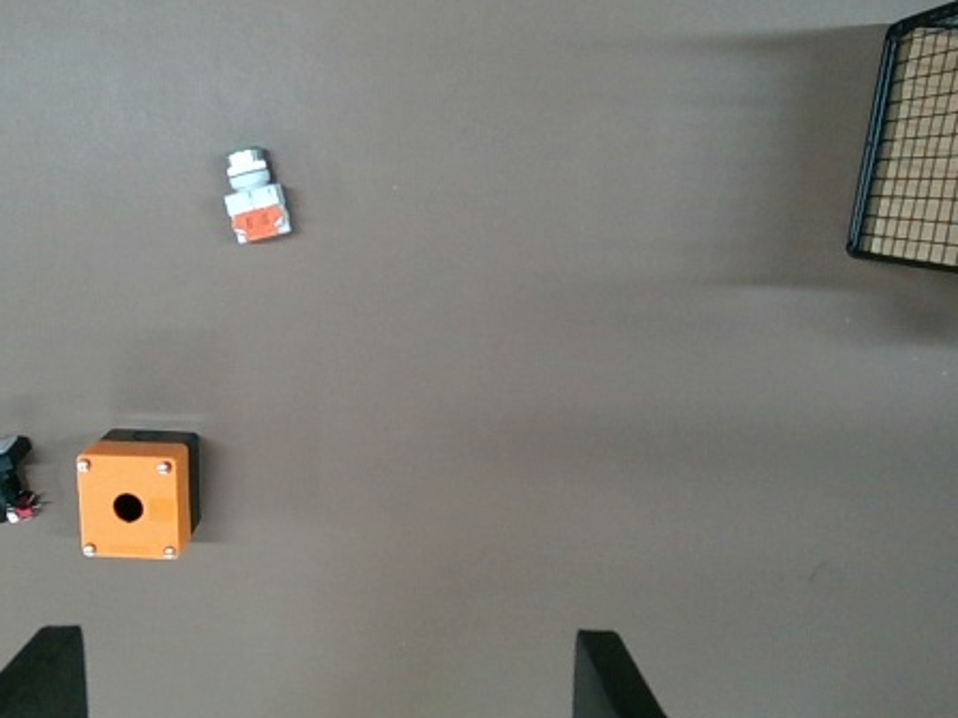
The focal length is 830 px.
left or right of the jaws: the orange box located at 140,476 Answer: left
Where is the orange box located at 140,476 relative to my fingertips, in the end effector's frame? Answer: 16.0 cm to the left, 5.5 cm down, 41.7 cm forward
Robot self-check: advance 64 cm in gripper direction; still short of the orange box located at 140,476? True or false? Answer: false
